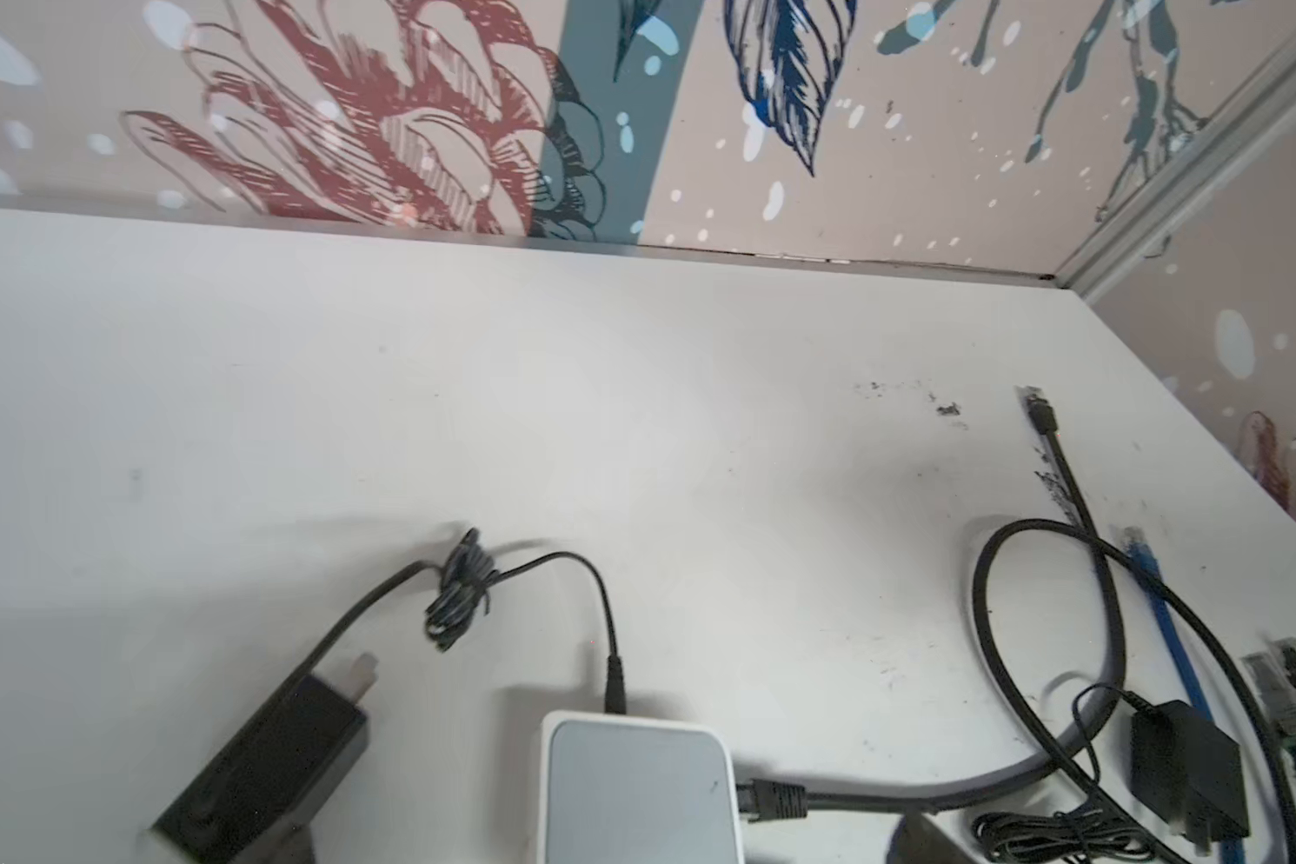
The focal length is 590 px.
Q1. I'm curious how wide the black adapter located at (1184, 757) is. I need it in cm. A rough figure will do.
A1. 5 cm.

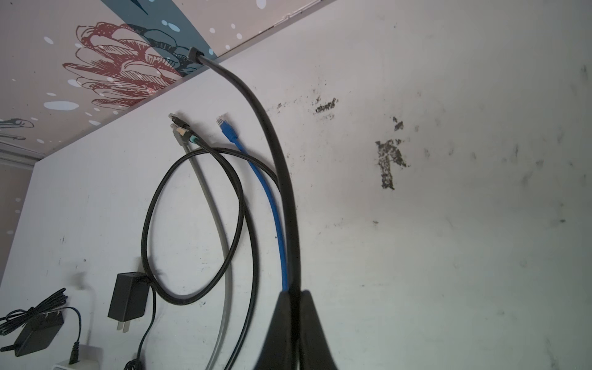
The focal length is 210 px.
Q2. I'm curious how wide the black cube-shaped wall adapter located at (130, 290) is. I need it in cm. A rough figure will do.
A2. 4 cm.

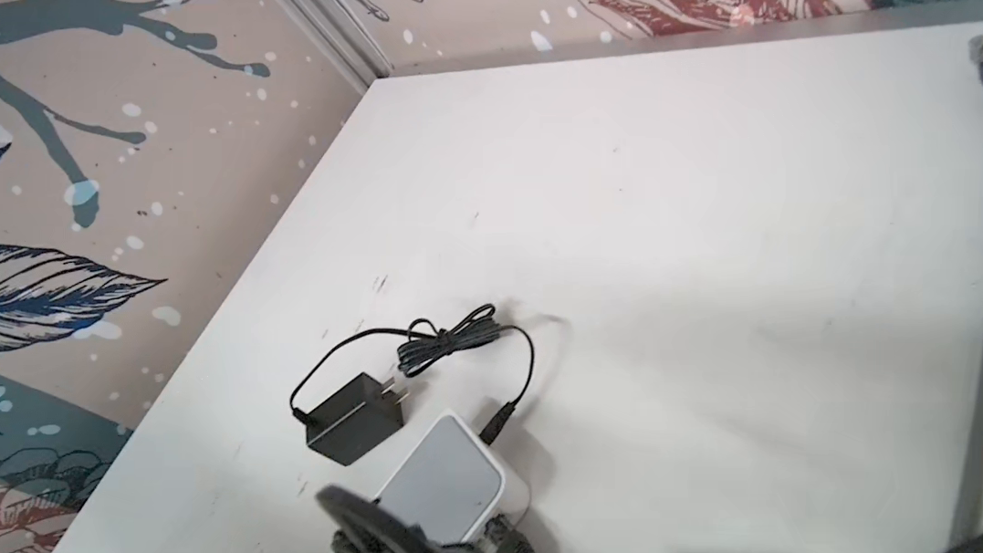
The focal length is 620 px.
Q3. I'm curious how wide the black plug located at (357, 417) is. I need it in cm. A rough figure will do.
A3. 4 cm.

